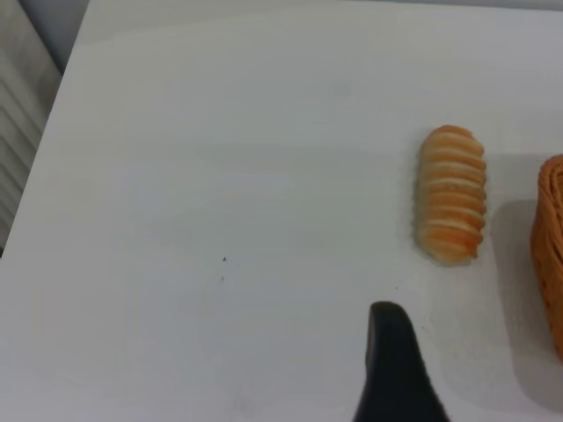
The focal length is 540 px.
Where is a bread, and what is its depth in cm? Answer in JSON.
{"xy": [451, 194], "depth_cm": 50.6}
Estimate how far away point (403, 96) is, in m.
0.60
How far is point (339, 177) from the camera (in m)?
0.56
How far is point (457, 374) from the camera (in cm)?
46.6
